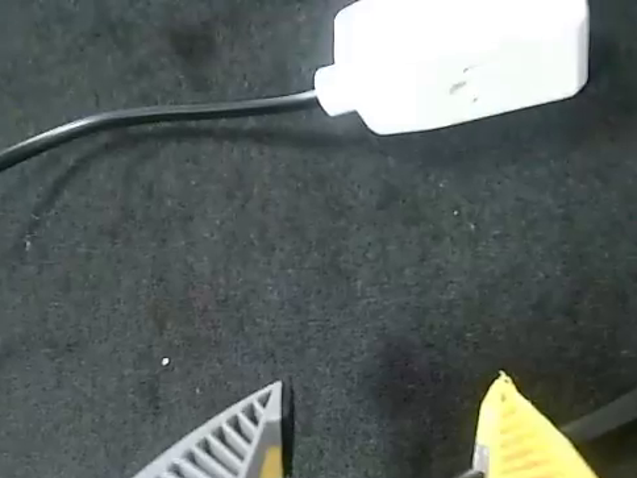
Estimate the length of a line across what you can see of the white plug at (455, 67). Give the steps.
Physical size ≈ 5.4 cm
Edge pixels: (328, 67), (587, 67)
Size in the image = 587 - 328 = 259 px
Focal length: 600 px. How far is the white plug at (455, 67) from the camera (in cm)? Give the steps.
Depth = focal length * physical size / size in the image = 600 * 5.4 / 259 = 12.5 cm
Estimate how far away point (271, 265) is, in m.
0.155
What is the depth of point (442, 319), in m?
0.138
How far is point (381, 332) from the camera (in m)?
0.143
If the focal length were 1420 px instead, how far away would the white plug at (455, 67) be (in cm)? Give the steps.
Depth = focal length * physical size / size in the image = 1420 * 5.4 / 259 = 29.6 cm
